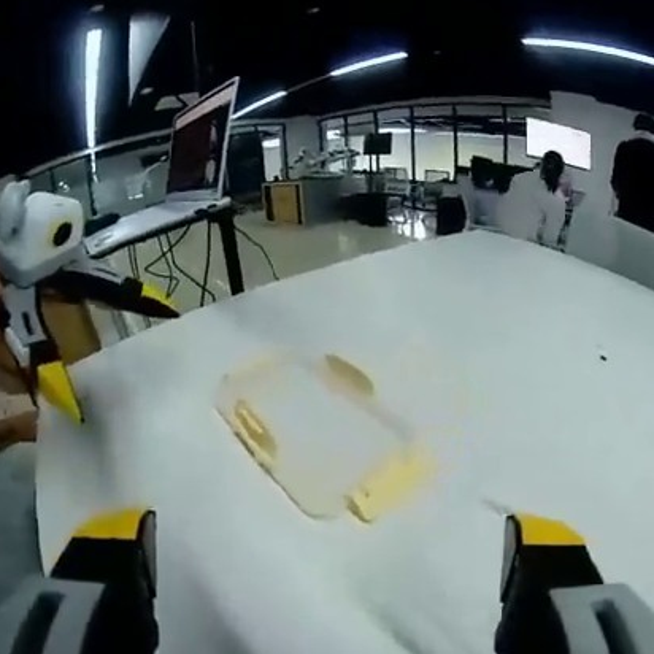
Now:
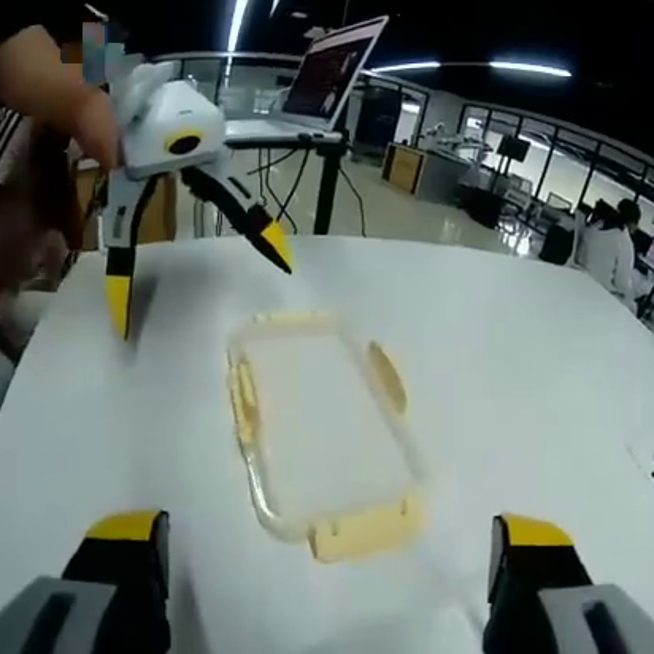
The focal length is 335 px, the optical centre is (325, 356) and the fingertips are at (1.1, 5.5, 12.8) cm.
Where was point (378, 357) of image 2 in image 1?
[336, 364]
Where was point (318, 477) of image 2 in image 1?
[332, 465]
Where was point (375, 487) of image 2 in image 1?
[375, 455]
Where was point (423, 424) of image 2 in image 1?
[392, 398]
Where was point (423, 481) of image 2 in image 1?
[411, 436]
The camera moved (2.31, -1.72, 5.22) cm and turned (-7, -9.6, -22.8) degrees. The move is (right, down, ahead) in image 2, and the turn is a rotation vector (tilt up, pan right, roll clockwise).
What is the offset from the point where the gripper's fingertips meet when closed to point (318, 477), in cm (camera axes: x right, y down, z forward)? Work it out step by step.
In image 1: (332, 465)
Lens distortion: small
Corrected for the turn = (332, 465) rotated by (7, 9.6, 22.8) degrees = (352, 428)
Disparity in y = 428 - 477 = -49 px
Pixels from centre = 428 - 356 = 72 px
Depth = (focal length × move down - pixels from centre × move ahead) / disparity = (335 × (-1.72) - 72 × 5.22) / (-49) = (-576.2 - 375.84) / (-49) = -952.04 / (-49) = 19.4 cm
Right of the camera ≈ -0.5 cm
Down from the camera ≈ 7.3 cm
From the fingertips = (right, down, depth) - fingertips = (-0.5, 7.3, 19.4) - (1.1, 5.5, 12.8) = (-1.6, 1.8, 6.6) cm
Would closing now pinch that exact spot? no
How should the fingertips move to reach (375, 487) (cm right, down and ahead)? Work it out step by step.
In image 1: (375, 455)
Lens distortion: small
Corrected for the turn = (375, 455) rotated by (7, 9.6, 22.8) degrees = (395, 437)
Disparity in y = 437 - 487 = -50 px
Pixels from centre = 437 - 356 = 81 px
Depth = (focal length × move down - pixels from centre × move ahead) / disparity = (335 × (-1.72) - 81 × 5.22) / (-50) = (-576.2 - 422.82) / (-50) = -999.02 / (-50) = 20.0 cm
Right of the camera ≈ 3.2 cm
Down from the camera ≈ 8.3 cm
From the fingertips = (right, down, depth) - fingertips = (3.2, 8.3, 20.0) - (1.1, 5.5, 12.8) = (2.1, 2.8, 7.2) cm
Would closing now pinch that exact spot? no
